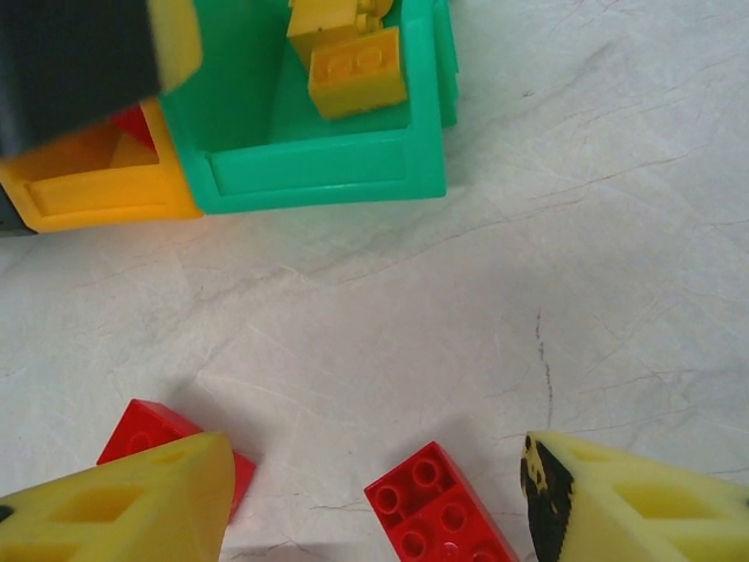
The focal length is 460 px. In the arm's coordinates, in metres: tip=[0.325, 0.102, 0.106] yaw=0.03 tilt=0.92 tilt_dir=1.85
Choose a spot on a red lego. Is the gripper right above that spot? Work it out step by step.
Red lego: pixel (439, 506)
Going straight down, the gripper lands at: (444, 468)
Error right in the picture ~ -0.002 m
Error up in the picture ~ -0.012 m
Picture right, in the arm's axes = (cos(yaw), sin(yaw)) = (cos(0.03), sin(0.03)) = (1.000, 0.030)
Picture up, in the arm's axes = (-sin(yaw), cos(yaw)) = (-0.030, 1.000)
Move = error right * picture right + error up * picture up = -0.002 * (1.000, 0.030) + (-0.012) * (-0.030, 1.000) = (-0.002, -0.012) m
Target = tip + move = (0.325, 0.102) + (-0.002, -0.012) = (0.323, 0.090) m
Length of the move = sqrt((-0.002)**2 + (-0.012)**2) = 0.012 m
Lined up (within 0.02 m)? 0.012 < 0.02, so yes
